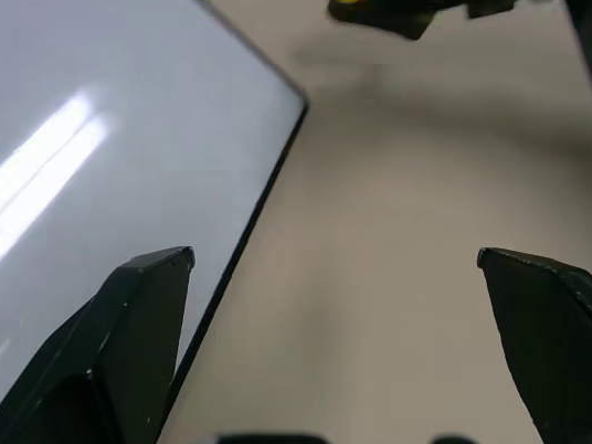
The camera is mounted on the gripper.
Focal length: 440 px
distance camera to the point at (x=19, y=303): 151 mm.
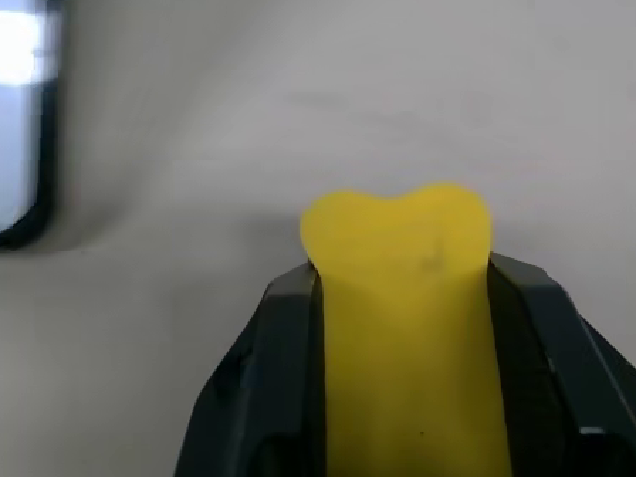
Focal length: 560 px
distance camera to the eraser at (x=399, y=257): 92 mm.
